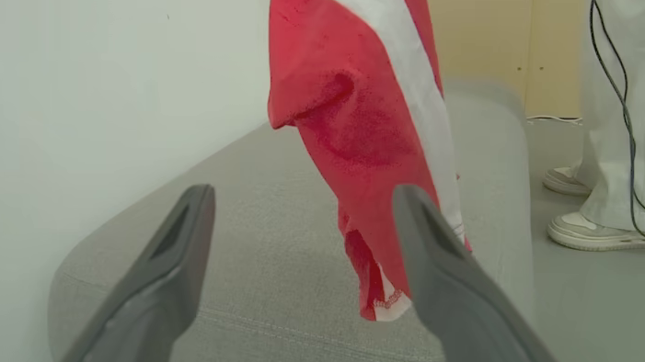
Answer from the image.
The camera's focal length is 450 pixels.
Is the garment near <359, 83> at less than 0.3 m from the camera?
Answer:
Yes
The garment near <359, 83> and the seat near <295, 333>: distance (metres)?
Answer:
0.274 m
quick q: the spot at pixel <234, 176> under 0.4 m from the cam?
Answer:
No
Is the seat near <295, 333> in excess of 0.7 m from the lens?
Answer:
No
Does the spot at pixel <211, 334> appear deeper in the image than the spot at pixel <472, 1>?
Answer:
No
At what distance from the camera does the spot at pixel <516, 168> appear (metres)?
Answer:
0.720 m
